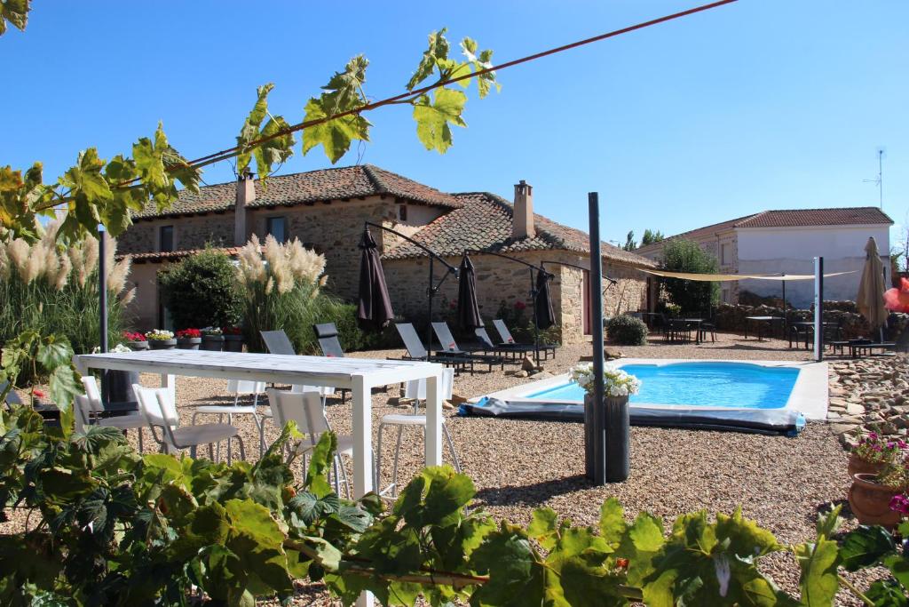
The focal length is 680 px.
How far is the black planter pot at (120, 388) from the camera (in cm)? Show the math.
Endpoints: (122, 370), (122, 402)
Real span ≈ 27.8 cm
Span in pixels = 402 − 370 = 32 px
Depth = focal length × real span / span in pixels = 680 × 27.8 / 32 = 590.8 cm
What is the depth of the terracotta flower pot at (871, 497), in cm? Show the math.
Endpoints: (872, 474), (872, 525)
Real span ≈ 26.7 cm
Span in pixels = 525 − 474 = 51 px
Depth = focal length × real span / span in pixels = 680 × 26.7 / 51 = 356.0 cm
